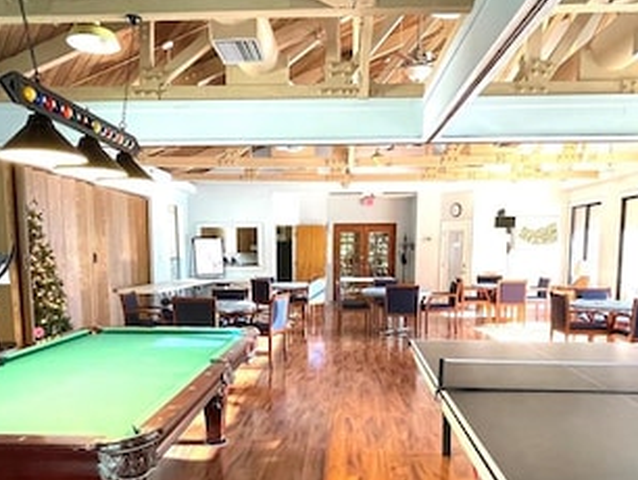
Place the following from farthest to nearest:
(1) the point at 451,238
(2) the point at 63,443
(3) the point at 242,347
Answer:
1. (1) the point at 451,238
2. (3) the point at 242,347
3. (2) the point at 63,443

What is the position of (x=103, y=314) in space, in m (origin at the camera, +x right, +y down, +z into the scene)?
(-3.13, 1.13, 7.48)

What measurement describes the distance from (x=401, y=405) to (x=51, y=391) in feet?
10.4

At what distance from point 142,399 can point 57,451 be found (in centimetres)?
64

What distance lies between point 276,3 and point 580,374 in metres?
2.68

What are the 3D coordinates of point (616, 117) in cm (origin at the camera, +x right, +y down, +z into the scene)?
(279, -108, 528)

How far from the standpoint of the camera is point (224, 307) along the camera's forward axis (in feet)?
21.9

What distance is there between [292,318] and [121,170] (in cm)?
641

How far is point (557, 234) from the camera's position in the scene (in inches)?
488

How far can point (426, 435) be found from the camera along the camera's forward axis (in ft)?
12.8

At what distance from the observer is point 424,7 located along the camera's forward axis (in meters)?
3.35

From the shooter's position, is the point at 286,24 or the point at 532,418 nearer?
the point at 532,418

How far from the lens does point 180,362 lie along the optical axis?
289cm

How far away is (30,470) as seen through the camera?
158cm

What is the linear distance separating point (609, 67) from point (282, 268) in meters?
8.01

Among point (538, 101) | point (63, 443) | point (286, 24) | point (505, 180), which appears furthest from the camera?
point (505, 180)

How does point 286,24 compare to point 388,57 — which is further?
point 388,57

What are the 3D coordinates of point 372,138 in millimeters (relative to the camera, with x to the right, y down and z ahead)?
(517, -937, 5451)

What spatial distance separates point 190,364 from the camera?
2.83 metres

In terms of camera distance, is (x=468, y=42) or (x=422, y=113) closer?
(x=468, y=42)

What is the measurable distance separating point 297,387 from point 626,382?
331 centimetres

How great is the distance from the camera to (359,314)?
35.3ft

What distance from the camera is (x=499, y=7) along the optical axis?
2818mm
